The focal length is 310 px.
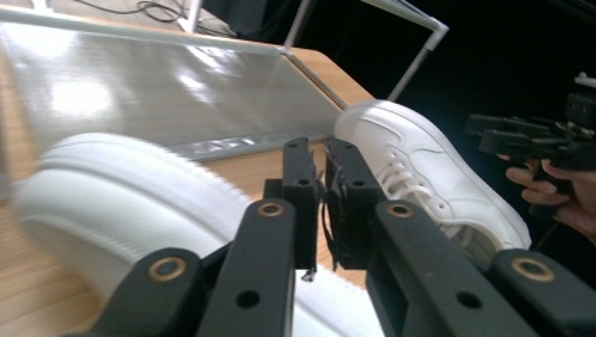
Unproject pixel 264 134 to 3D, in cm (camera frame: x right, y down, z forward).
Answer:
(-4.3, -4.5, 39.7)

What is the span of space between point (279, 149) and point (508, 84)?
102.7 centimetres

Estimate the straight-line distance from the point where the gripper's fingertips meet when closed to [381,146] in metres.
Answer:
0.279

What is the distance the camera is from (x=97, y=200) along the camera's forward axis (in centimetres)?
13.4

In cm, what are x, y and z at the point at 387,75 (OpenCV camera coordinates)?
(38.5, -40.6, 131.7)

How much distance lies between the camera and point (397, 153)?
362 mm

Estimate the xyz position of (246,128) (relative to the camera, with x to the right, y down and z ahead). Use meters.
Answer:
(-0.065, -0.051, 0.387)

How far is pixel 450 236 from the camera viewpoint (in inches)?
13.70

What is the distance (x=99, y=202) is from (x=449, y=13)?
1.318 metres

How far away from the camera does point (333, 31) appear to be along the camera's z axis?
1454 mm

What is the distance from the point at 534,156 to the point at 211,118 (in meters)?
0.366

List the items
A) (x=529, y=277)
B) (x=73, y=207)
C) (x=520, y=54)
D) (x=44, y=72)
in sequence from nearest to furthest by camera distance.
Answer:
(x=529, y=277) < (x=73, y=207) < (x=44, y=72) < (x=520, y=54)

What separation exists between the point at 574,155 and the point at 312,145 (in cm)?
28.9

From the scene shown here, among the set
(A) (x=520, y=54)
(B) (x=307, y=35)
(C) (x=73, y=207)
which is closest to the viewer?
(C) (x=73, y=207)

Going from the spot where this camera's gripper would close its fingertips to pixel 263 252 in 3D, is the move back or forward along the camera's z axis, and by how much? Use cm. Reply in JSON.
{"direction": "back", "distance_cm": 5.2}

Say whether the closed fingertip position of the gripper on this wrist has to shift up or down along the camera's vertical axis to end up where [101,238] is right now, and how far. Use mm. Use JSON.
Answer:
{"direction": "down", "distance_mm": 23}

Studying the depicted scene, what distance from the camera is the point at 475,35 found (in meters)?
1.080

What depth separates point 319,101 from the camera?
540 millimetres

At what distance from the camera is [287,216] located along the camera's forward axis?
0.073m

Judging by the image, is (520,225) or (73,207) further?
(520,225)

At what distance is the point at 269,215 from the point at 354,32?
4.845 feet

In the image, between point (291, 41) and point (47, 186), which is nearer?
point (47, 186)

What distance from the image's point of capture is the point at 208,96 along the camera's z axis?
0.403 meters

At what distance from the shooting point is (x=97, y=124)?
0.943ft

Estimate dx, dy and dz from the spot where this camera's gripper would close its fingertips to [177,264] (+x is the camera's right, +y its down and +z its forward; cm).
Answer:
(-3.3, 1.1, -5.4)

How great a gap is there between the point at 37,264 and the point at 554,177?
47.5 centimetres

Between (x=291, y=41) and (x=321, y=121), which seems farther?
(x=291, y=41)
